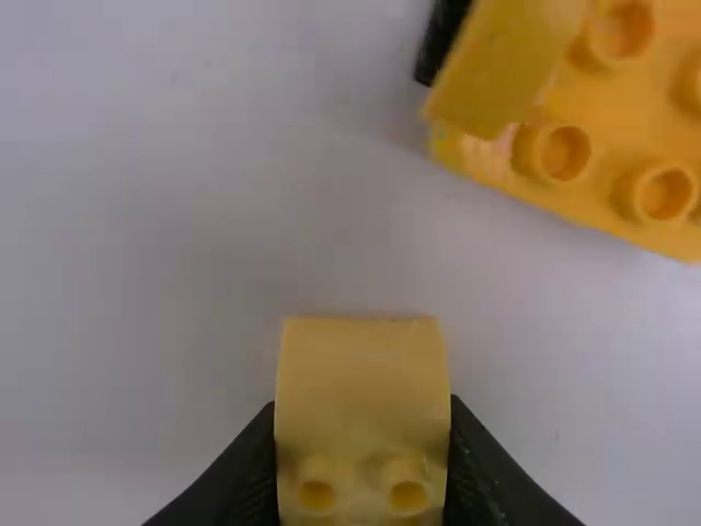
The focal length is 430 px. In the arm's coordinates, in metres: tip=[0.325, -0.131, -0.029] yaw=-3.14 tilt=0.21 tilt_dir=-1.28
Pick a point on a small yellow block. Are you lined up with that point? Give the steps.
Small yellow block: pixel (362, 384)
Going straight down, the gripper lands at: (362, 422)
Offset right in the image ≈ 0.001 m
Offset up in the image ≈ 0.018 m
Image right, in the arm's axes = (cos(yaw), sin(yaw)) = (cos(-3.14), sin(-3.14)) = (-1.000, -0.002)
Image up, in the arm's axes = (-sin(yaw), cos(yaw)) = (0.002, -1.000)
Move = offset right * image right + offset up * image up = 0.001 * (-1.000, -0.002) + 0.018 * (0.002, -1.000) = (-0.001, -0.018) m
Goal = tip + move = (0.325, -0.131) + (-0.001, -0.018) = (0.324, -0.149) m
Distance to move = sqrt((-0.001)^2 + (-0.018)^2) = 0.018 m
Lined up (within 0.02 m)? 0.018 < 0.02, so yes
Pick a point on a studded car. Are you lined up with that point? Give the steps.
Studded car: pixel (615, 144)
Going straight down, the gripper lands at: (362, 422)
Offset right in the image ≈ 0.038 m
Offset up in the image ≈ 0.059 m
Image right, in the arm's axes = (cos(yaw), sin(yaw)) = (cos(-3.14), sin(-3.14)) = (-1.000, -0.002)
Image up, in the arm's axes = (-sin(yaw), cos(yaw)) = (0.002, -1.000)
Move = offset right * image right + offset up * image up = 0.038 * (-1.000, -0.002) + 0.059 * (0.002, -1.000) = (-0.038, -0.059) m
Goal = tip + move = (0.325, -0.131) + (-0.038, -0.059) = (0.287, -0.190) m
Distance to move = sqrt((-0.038)^2 + (-0.059)^2) = 0.070 m
Lined up (within 0.02 m)? 0.070 >= 0.02, so no
